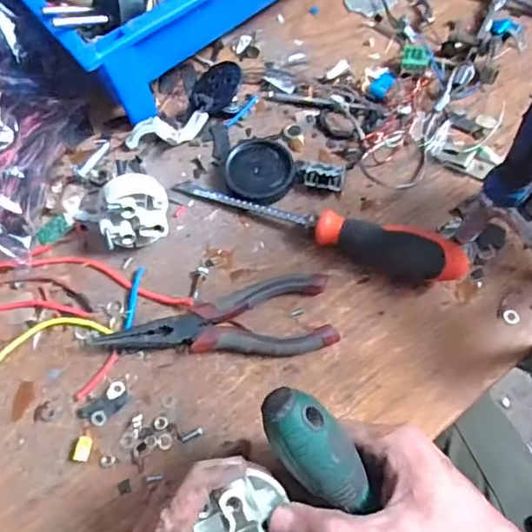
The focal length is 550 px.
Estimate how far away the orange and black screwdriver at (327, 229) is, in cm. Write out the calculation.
Edge pixels: (178, 191), (464, 250)
Actual span across the view ≈ 20.5 cm
Span in the image = √((464 - 178)² + (250 - 191)²) = 292 px
Distance from the camera = focal length × actual span / span in the image = 550 × 20.5 / 292 = 38.6 cm
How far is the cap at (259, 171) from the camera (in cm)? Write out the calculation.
Edge pixels: (222, 171), (295, 171)
Actual span across the view ≈ 5.5 cm
Span in the image = 295 - 222 = 73 px
Distance from the camera = focal length × actual span / span in the image = 550 × 5.5 / 73 = 41.4 cm
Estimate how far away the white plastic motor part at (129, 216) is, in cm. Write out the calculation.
Edge pixels: (132, 172), (132, 248)
Actual span across the view ≈ 5.4 cm
Span in the image = 248 - 172 = 76 px
Distance from the camera = focal length × actual span / span in the image = 550 × 5.4 / 76 = 39.1 cm
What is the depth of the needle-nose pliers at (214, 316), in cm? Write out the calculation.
Edge pixels: (90, 342), (325, 287)
Actual span across the view ≈ 16.1 cm
Span in the image = √((325 - 90)² + (342 - 287)²) = 241 px
Distance from the camera = focal length × actual span / span in the image = 550 × 16.1 / 241 = 36.7 cm
